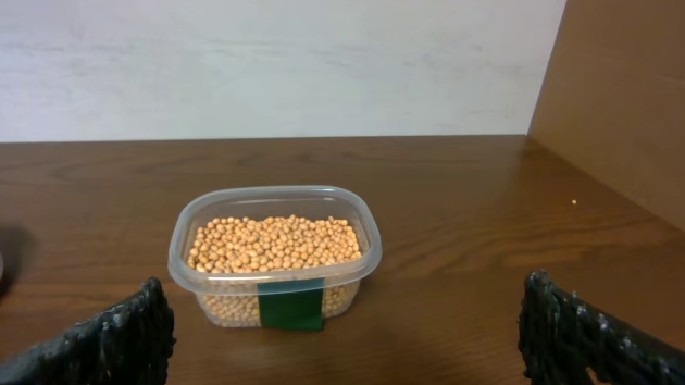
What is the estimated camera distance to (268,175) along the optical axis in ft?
1.61

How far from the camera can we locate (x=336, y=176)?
1.652 feet

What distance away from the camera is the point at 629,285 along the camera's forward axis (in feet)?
1.14

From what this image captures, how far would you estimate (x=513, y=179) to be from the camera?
52.3 centimetres

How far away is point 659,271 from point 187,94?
25.17 inches

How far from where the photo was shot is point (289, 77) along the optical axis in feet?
1.83

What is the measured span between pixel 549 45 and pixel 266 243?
0.62 metres

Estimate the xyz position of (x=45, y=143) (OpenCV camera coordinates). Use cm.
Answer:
(-46.7, -7.8, 54.4)

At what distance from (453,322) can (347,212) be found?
12.9 cm

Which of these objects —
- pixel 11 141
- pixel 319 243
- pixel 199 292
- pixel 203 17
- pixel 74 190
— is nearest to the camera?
pixel 199 292

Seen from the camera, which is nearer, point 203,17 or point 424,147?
point 203,17

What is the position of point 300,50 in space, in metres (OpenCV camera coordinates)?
(-0.065, -0.219, 0.541)

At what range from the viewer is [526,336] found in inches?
3.84

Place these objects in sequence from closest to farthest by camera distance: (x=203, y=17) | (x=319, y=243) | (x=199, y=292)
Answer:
(x=199, y=292)
(x=319, y=243)
(x=203, y=17)

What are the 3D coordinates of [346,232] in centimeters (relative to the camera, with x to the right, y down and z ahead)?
(0.3, 3.4, 29.9)

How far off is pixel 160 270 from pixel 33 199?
0.23 metres

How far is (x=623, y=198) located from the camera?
0.49 meters

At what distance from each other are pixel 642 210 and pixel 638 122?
0.410ft

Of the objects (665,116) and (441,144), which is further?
(441,144)

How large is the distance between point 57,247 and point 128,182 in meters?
0.13

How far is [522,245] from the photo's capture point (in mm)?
392

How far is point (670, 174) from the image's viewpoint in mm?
458

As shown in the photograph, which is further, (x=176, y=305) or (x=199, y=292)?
(x=176, y=305)
